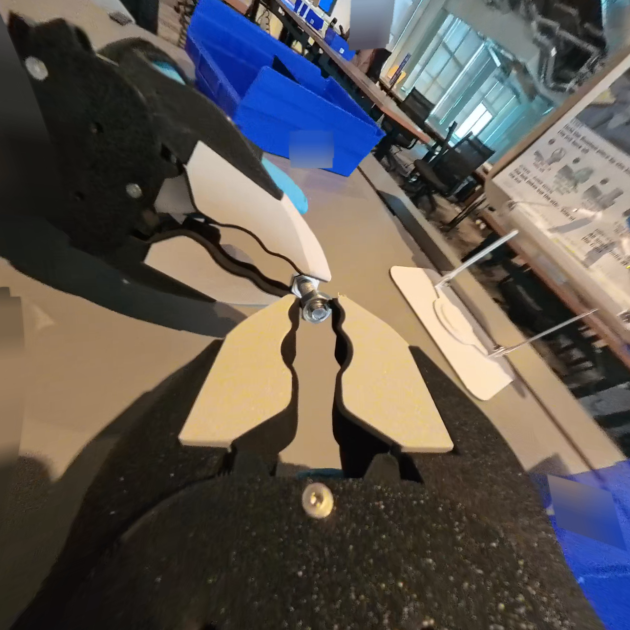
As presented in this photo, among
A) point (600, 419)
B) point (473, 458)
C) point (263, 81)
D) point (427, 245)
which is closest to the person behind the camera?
point (473, 458)

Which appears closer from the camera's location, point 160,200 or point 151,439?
point 151,439

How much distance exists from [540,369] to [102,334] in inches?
26.28

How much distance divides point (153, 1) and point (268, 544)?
1.93 metres

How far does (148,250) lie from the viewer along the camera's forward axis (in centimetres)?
13.4

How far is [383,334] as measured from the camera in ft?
0.33

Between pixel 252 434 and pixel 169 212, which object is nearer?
pixel 252 434

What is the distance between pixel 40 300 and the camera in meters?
0.15

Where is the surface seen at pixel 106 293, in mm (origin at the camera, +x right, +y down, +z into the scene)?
(-138, -14, 176)

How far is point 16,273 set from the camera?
15.5 centimetres

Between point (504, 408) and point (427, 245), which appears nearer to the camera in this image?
point (504, 408)

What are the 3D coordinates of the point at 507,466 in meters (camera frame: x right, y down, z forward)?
(0.044, 0.035, 0.061)

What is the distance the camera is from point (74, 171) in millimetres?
109

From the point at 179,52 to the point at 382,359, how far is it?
0.69m

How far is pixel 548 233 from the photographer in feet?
1.15

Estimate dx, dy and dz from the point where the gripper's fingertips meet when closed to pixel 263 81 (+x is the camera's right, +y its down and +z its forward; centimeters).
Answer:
(-6.5, -28.4, 18.6)

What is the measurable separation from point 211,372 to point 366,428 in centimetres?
4.9

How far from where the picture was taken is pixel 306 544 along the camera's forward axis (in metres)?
0.04

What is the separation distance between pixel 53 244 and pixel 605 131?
573 millimetres

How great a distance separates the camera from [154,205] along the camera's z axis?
0.442 feet

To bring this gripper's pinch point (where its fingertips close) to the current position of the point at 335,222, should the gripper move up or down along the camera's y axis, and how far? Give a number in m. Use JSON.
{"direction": "up", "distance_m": 0.137}

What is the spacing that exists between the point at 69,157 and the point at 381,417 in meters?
0.15

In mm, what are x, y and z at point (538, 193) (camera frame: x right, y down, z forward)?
(307, -167, 362)

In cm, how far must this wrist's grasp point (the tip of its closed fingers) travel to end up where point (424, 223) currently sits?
63.6

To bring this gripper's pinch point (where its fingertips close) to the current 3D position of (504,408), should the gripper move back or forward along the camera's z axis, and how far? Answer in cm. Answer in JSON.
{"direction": "forward", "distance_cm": 20.9}

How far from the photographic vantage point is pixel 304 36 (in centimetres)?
269.4

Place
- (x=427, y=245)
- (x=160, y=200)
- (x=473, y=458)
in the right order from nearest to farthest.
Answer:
1. (x=473, y=458)
2. (x=160, y=200)
3. (x=427, y=245)
